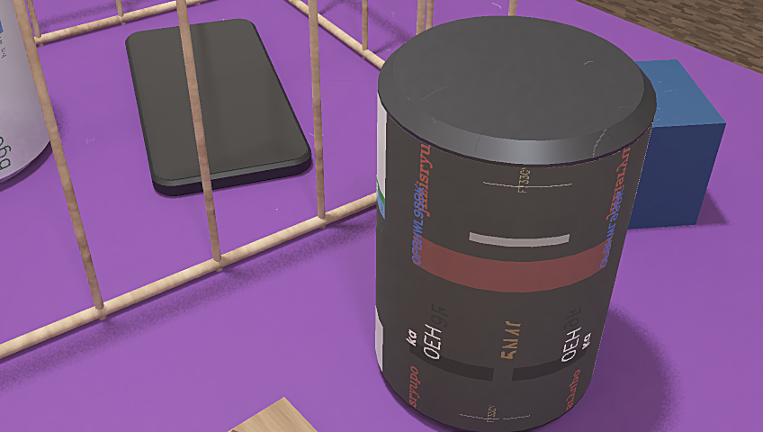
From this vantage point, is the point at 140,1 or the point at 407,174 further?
the point at 140,1

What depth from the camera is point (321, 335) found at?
0.31 meters

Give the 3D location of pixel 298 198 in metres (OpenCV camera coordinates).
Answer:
(-0.035, -0.007, 0.370)

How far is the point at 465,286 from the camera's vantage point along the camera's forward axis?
0.773 ft

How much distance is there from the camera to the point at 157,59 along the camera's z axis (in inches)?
17.48

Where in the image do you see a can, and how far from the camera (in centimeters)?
(502, 214), 21.8 centimeters

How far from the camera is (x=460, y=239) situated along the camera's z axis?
0.23 metres

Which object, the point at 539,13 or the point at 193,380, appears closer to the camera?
the point at 193,380

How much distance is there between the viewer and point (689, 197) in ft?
1.15

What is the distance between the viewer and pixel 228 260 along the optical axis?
333mm

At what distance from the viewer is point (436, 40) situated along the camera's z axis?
0.811ft

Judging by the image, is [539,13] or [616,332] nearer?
[616,332]

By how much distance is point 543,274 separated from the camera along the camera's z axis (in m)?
0.23

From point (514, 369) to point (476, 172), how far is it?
2.75 inches

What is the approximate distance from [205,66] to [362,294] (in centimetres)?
17.4

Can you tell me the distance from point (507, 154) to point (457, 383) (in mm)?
83

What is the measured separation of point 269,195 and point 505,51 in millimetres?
157

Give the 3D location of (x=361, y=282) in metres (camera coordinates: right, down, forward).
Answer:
(-0.008, 0.025, 0.330)
